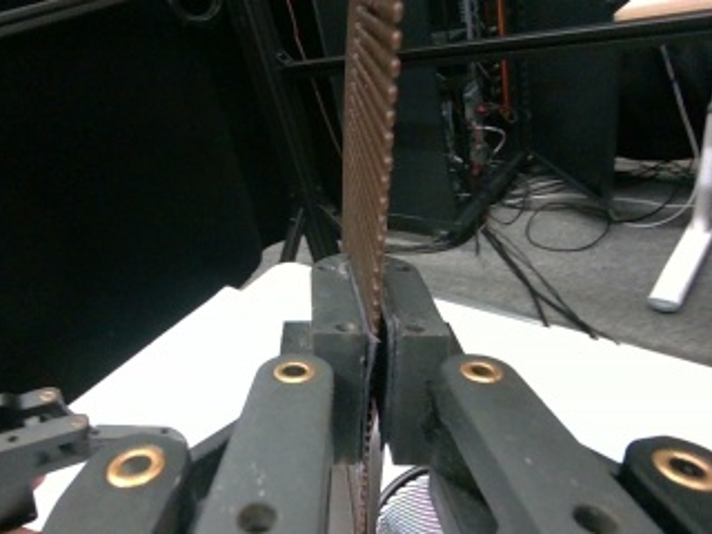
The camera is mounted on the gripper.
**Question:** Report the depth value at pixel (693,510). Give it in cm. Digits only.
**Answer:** 5.4

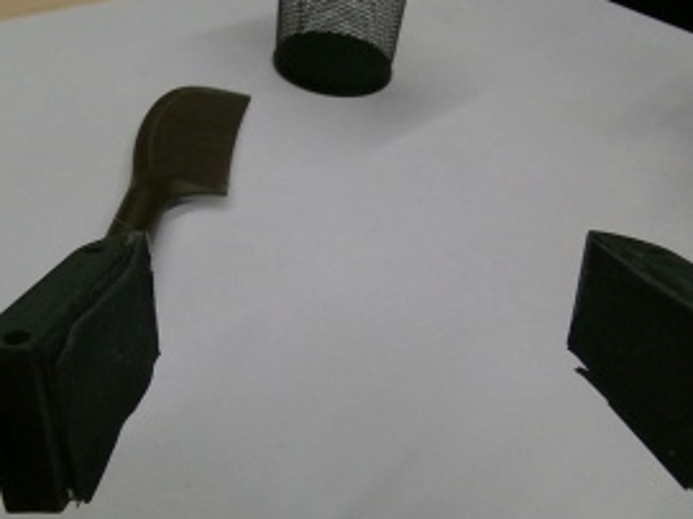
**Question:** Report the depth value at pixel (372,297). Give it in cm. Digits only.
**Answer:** 24.3

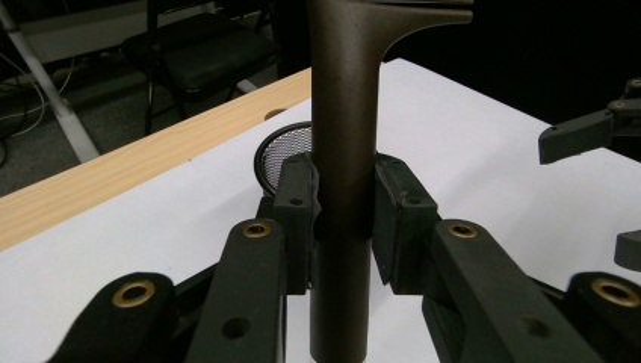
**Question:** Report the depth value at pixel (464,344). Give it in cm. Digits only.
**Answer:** 5.8

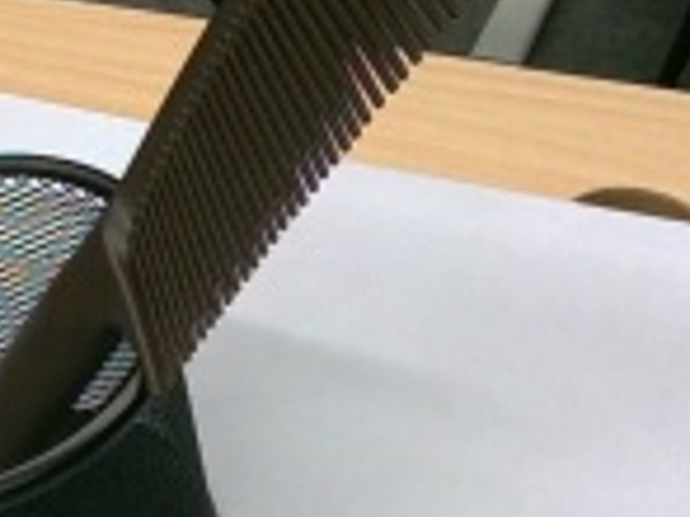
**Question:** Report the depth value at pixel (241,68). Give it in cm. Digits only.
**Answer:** 16.4

